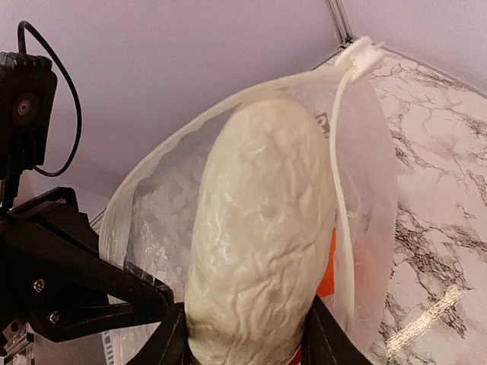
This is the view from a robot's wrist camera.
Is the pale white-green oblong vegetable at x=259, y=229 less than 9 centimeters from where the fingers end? Yes
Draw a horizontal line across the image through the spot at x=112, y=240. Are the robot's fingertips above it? No
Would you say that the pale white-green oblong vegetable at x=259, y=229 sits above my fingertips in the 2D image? Yes
